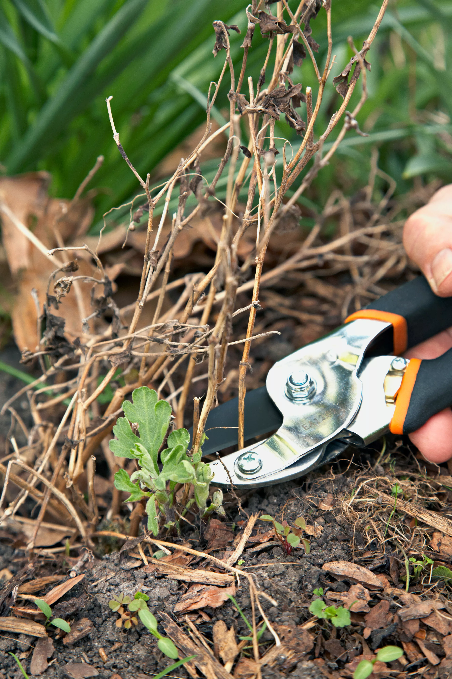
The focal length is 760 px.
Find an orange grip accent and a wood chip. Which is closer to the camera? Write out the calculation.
Orange grip accent: pixel (404, 396), depth ≈ 30.8 cm
Wood chip: pixel (190, 574), depth ≈ 27.8 cm
Comparison: 27.8 < 30.8
Answer: wood chip
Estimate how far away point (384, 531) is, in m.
0.288
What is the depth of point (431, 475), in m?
0.319
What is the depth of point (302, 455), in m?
0.297
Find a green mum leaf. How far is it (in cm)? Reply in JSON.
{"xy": [148, 418], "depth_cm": 28.2}
